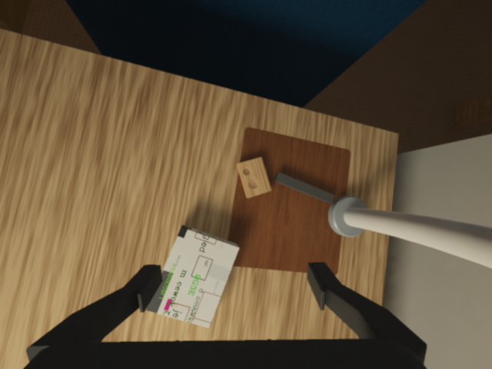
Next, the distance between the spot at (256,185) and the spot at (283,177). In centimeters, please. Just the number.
6.0
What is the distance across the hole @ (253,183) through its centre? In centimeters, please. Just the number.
2.0
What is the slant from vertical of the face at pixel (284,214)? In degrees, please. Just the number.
90
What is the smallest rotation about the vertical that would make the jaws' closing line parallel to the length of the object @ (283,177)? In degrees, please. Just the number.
21
